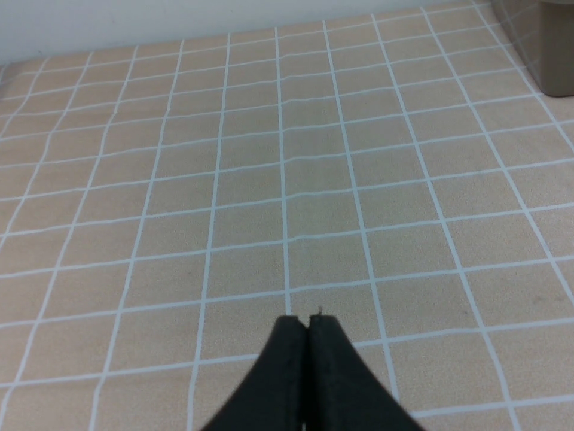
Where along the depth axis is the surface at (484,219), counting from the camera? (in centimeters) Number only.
31.2
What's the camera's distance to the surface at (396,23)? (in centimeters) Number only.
51.2
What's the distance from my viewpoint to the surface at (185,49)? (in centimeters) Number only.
53.4
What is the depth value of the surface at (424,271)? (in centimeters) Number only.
29.2
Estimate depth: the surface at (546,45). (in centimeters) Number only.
35.6
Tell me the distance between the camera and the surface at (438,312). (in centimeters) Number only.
27.2
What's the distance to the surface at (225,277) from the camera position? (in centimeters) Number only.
31.1
